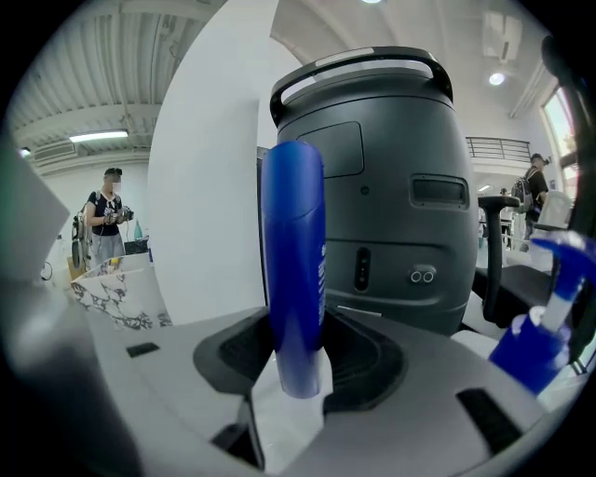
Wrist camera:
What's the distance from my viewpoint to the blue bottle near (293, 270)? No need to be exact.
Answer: 6 centimetres from the camera.
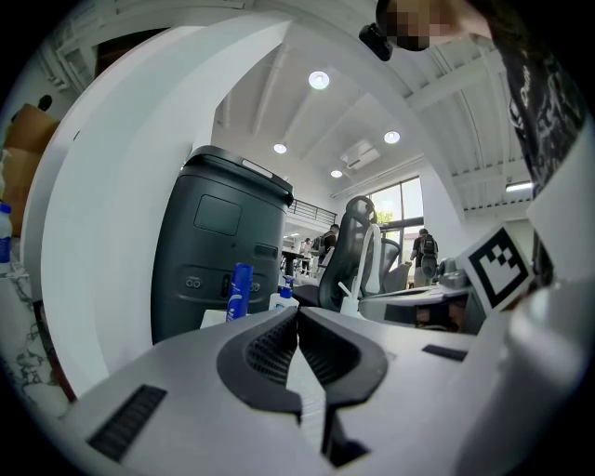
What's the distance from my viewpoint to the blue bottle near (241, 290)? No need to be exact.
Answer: 30 centimetres from the camera.
